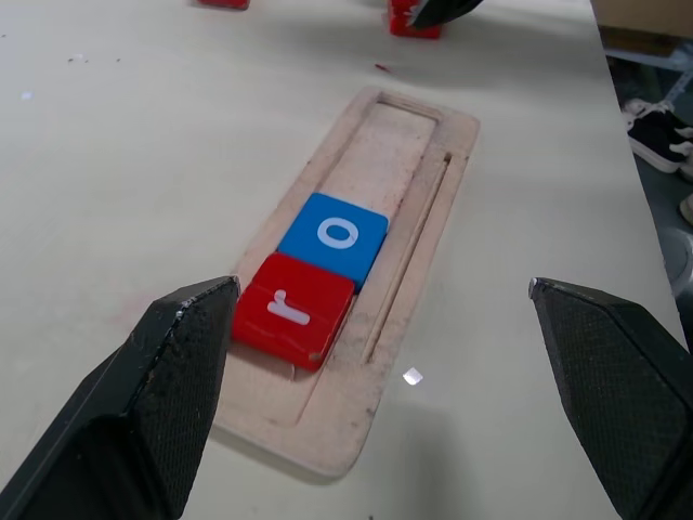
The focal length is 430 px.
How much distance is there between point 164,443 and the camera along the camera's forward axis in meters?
0.064

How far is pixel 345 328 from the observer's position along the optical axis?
0.135 m

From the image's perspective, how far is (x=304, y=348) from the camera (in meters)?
0.123

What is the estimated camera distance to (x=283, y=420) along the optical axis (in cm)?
11.7

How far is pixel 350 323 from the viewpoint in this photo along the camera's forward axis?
136 mm

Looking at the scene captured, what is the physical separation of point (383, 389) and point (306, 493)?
35 mm

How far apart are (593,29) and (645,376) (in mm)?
305

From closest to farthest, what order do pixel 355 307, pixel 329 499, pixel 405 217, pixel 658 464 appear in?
pixel 658 464 < pixel 329 499 < pixel 355 307 < pixel 405 217

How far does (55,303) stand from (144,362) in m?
0.099

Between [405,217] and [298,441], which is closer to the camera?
[298,441]

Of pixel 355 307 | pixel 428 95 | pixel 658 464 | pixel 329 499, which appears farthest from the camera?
pixel 428 95

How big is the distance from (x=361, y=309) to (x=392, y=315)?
1.1 cm

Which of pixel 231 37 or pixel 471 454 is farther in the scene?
pixel 231 37

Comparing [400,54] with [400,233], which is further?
[400,54]

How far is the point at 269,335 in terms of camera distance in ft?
0.409

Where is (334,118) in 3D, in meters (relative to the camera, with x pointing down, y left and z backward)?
(-0.068, 0.006, -0.200)

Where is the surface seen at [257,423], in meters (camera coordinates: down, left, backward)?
(0.044, 0.025, -0.117)

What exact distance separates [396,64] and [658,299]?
16.8 cm

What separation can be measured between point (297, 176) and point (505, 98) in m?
0.124

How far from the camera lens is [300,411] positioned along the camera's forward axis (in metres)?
0.118

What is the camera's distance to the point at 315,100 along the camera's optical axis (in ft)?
0.686

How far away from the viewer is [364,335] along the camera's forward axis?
0.134m

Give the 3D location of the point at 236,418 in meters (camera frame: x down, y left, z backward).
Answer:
(0.043, 0.031, -0.118)
